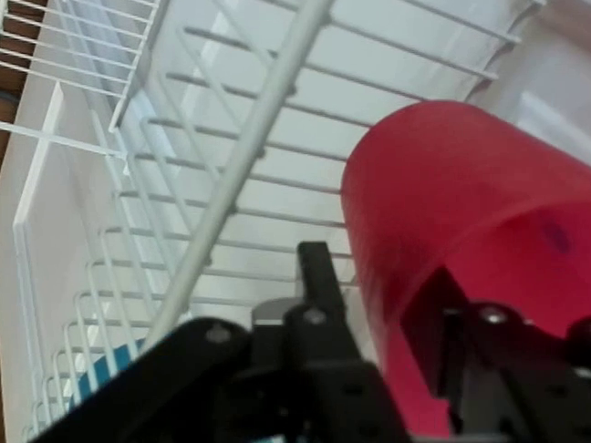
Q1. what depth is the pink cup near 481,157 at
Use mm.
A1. 159 mm

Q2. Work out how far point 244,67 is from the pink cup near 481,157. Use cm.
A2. 25.5 cm

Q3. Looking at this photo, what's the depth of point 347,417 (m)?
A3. 0.093 m

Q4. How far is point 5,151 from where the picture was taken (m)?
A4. 0.988 m

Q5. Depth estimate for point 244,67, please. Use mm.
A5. 391 mm

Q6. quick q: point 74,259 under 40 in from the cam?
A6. yes

